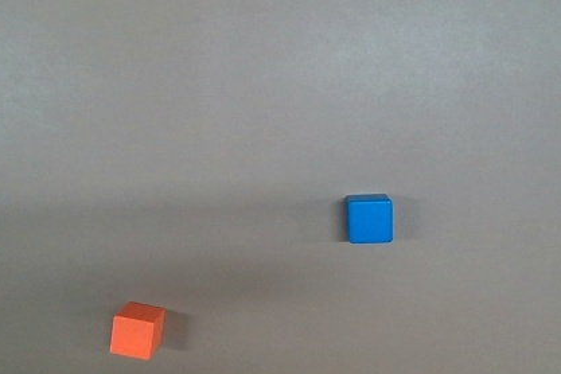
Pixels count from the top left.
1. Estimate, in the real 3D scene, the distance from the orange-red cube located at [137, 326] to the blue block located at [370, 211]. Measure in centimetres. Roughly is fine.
31 centimeters.
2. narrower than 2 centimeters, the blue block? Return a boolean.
False
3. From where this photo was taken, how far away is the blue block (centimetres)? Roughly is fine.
59 centimeters.
